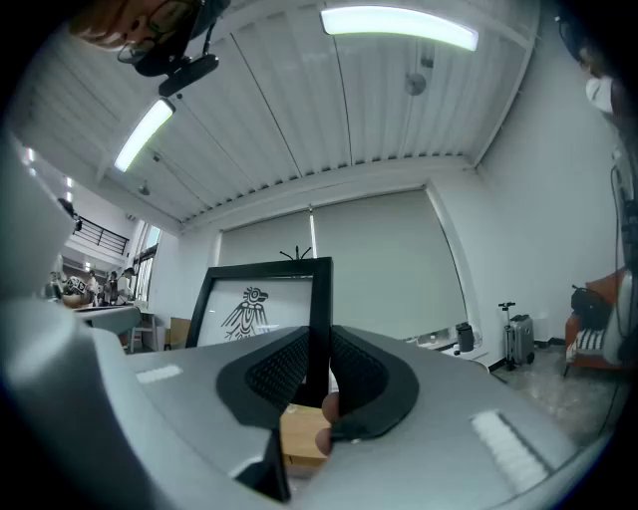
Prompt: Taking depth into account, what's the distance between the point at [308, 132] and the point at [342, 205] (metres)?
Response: 1.03m

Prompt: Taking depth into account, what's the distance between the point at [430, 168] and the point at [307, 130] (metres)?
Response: 1.67m

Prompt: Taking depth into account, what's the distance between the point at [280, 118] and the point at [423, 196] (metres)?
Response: 2.03m

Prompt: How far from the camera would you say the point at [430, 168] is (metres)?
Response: 1.62m

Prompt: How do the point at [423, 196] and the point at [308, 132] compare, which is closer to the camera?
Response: the point at [308, 132]

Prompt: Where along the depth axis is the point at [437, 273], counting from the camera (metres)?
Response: 1.48m

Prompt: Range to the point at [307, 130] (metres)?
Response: 1.37m

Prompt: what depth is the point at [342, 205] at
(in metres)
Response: 2.05m

